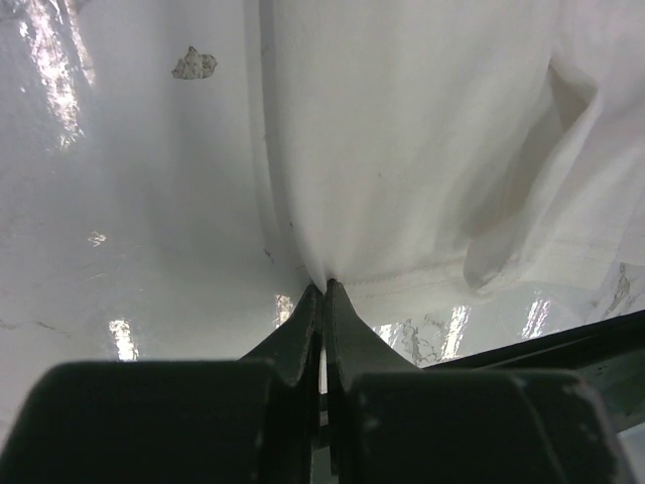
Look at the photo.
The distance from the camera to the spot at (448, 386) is 1.3 in.
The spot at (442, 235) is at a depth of 6.3 in.
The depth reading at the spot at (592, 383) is 11.3 in.
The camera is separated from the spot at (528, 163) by 6.1 in.
